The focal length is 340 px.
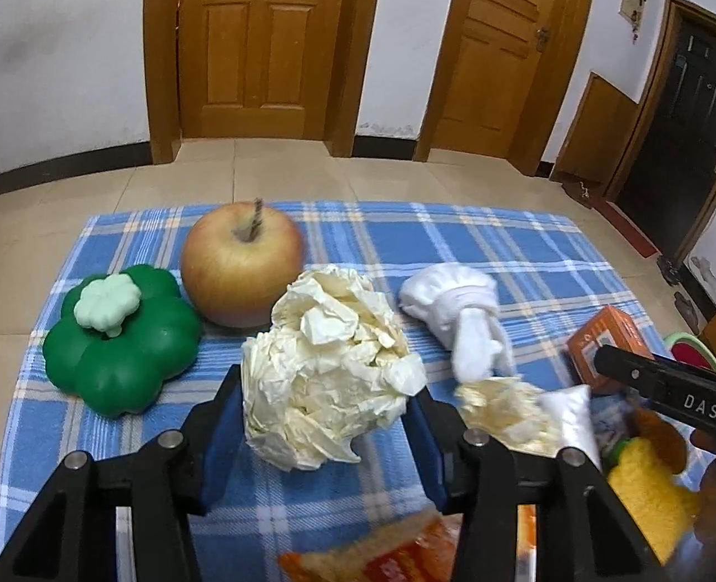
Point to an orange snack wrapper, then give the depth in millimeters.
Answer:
[381, 573], 94 millimeters

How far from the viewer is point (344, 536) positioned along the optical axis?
0.121 m

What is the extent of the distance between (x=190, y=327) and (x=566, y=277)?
1.048 feet

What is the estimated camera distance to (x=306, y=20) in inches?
48.73

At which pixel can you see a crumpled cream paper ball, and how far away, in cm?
(332, 363), 9.8 cm

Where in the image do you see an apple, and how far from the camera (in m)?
(243, 270), 0.154 m

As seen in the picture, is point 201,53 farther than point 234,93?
No

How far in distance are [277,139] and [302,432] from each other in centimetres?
185.5

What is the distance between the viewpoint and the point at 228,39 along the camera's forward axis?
48.54 inches

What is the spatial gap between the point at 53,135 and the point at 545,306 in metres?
1.903

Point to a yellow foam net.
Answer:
[649, 496]

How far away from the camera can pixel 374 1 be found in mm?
1077

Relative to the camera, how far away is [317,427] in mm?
97

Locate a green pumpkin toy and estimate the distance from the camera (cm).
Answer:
[120, 339], 13.6 cm

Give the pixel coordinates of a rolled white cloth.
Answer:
(460,312)

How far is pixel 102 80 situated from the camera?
3.107ft

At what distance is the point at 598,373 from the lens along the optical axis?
17.6cm

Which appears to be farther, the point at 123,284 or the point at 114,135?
the point at 114,135

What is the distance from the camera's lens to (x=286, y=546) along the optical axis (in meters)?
0.113

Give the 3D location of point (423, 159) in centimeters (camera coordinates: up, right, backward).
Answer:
(72.4, 37.1, -177.4)

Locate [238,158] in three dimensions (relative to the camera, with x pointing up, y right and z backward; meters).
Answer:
(0.639, -0.565, -1.479)

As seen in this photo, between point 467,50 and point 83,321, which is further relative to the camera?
point 467,50

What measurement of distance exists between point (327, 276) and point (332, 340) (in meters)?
0.023
